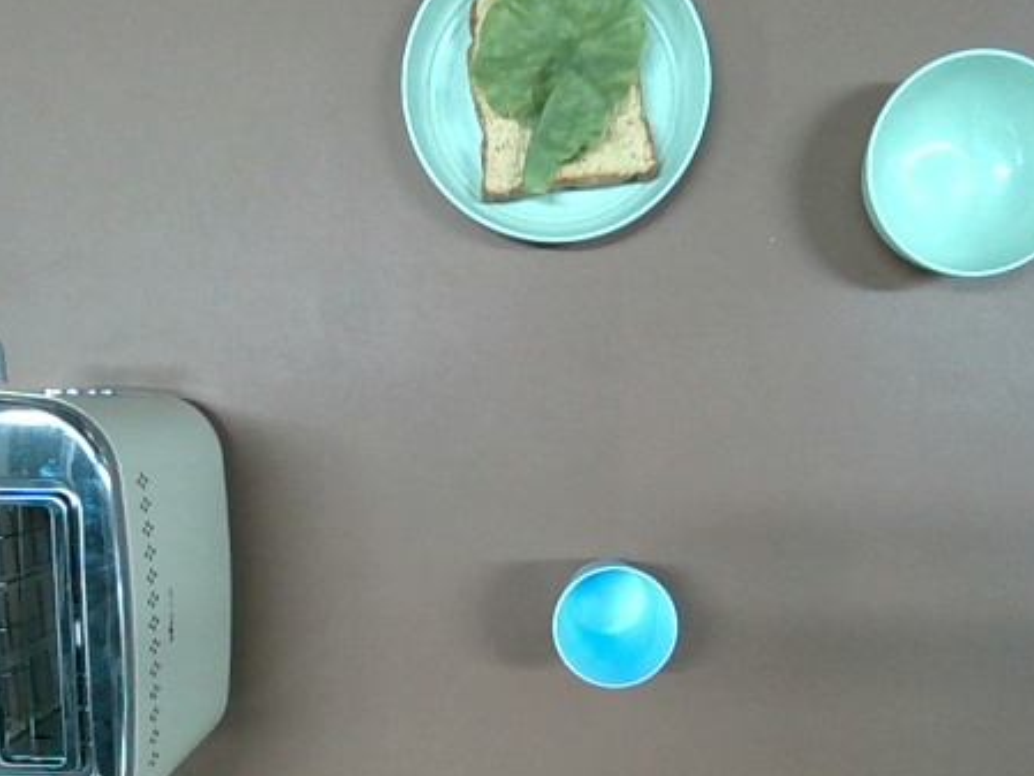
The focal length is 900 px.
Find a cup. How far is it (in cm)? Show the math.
Position in the image: (613, 627)
Opposite edges: (587, 682), (643, 571)
Apparent size = sqrt((643 - 587)^2 + (682 - 571)^2) = 124 px
Actual size: about 8.7 cm
Distance from the camera = focal length * actual size / apparent size = 900 * 8.7 / 124 = 63.1 cm
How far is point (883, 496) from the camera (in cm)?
62.2
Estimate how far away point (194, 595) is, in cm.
55.1
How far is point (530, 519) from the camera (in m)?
0.631
